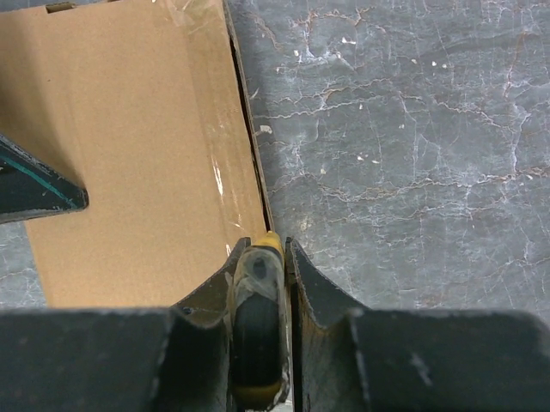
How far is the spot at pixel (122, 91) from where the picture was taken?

The depth is 18 centimetres.

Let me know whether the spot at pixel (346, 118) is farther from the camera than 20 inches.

no

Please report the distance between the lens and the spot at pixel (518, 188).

23 centimetres from the camera.

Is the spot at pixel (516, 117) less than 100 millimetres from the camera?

no

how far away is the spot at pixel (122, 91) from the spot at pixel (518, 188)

Approximately 26 centimetres.

